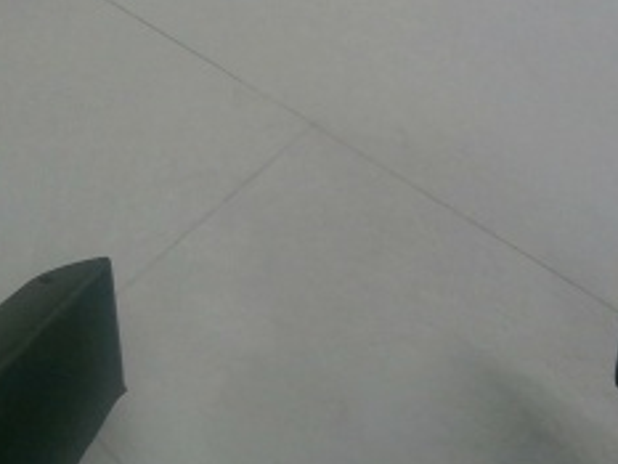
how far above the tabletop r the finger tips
1.7 cm.
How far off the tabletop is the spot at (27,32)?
0.0 cm.
